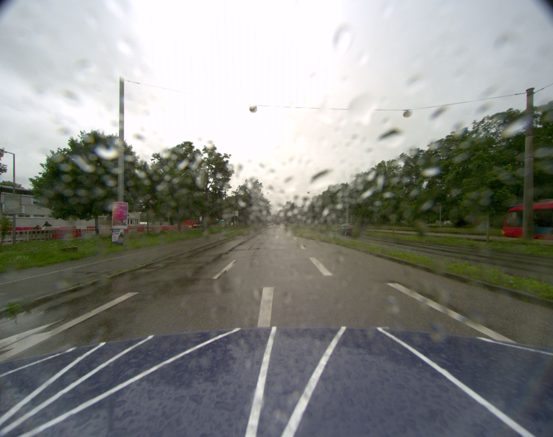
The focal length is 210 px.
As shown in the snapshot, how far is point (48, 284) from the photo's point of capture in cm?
569

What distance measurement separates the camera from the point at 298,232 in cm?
2578

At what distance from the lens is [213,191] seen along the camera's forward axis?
29.3m

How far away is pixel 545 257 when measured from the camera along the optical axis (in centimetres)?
982

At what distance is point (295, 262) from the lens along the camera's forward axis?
8.49 metres

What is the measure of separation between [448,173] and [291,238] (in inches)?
1326

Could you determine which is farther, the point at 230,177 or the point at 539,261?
the point at 230,177

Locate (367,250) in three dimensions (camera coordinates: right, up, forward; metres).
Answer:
(4.58, -1.65, 10.35)

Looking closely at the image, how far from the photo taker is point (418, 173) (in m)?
46.3

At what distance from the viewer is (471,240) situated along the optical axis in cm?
1665

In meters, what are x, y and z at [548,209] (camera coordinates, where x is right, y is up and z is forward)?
(21.80, 0.72, 16.69)

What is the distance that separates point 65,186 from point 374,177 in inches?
2391

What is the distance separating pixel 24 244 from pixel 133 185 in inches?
345

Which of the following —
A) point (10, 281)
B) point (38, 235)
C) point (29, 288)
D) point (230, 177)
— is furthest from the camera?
point (230, 177)

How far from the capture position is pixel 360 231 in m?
23.9

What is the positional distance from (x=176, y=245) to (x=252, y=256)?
7.80 m

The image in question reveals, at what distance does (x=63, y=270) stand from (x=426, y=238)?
23.3 meters

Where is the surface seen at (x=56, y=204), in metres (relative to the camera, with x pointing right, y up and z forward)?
(-18.47, 1.14, 17.05)

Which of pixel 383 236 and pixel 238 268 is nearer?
pixel 238 268

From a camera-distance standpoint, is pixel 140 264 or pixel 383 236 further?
pixel 383 236

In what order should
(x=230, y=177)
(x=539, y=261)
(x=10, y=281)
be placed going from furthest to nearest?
1. (x=230, y=177)
2. (x=539, y=261)
3. (x=10, y=281)

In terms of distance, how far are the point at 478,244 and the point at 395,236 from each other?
8.01 metres

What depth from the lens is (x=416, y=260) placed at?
25.4 ft
